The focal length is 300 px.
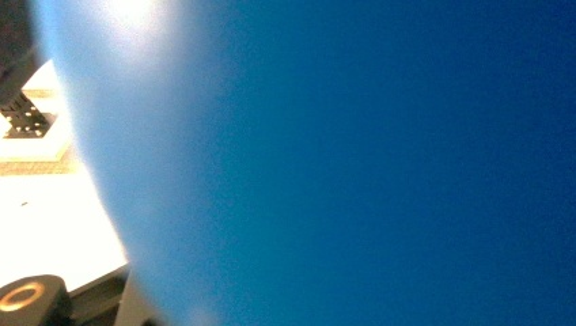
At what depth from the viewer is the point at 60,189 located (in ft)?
1.129

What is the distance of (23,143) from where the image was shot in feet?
1.229
